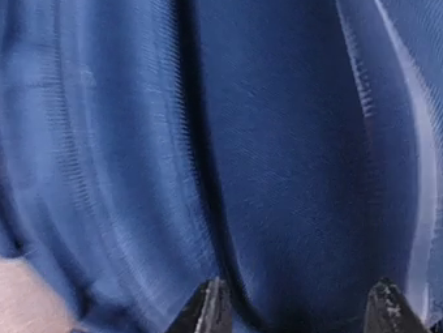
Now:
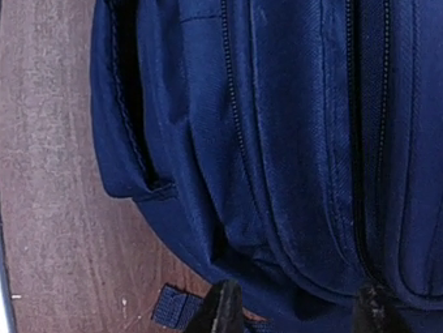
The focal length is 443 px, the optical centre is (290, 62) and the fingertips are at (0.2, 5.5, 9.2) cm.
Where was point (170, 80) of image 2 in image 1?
[18, 148]
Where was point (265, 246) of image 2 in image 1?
[134, 302]
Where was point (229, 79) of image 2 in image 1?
[70, 145]
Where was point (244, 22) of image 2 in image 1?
[75, 88]
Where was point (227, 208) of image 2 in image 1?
[92, 263]
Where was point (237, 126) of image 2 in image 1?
[83, 191]
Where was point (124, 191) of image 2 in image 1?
[12, 252]
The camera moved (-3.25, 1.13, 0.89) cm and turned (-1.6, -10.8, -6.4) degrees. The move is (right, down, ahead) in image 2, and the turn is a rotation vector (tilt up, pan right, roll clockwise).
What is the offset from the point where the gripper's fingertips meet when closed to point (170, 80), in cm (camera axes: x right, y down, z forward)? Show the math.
In image 1: (18, 148)
Lens distortion: too large to triangulate
Depth by eye ≈ 15.2 cm
Right of the camera = (x − centre x) × depth ÷ focal length = (170 − 290) × 15.2 ÷ 443 = -4.1 cm
Down from the camera = (y − centre y) × depth ÷ focal length = (80 − 62) × 15.2 ÷ 443 = 0.6 cm
Offset = (right, down, depth) − fingertips = (-4.1, 0.6, 15.2) − (0.2, 5.5, 9.2) = (-4.3, -4.9, 6.0) cm
Between the fingers? no
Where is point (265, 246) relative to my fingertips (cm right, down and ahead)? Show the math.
In image 1: (134, 302)
Lens distortion: too large to triangulate
Depth by eye ≈ 15.7 cm
Right of the camera ≈ -1.0 cm
Down from the camera ≈ 6.9 cm
Offset = (right, down, depth) − fingertips = (-1.0, 6.9, 15.7) − (0.2, 5.5, 9.2) = (-1.2, 1.4, 6.5) cm
Between the fingers? no
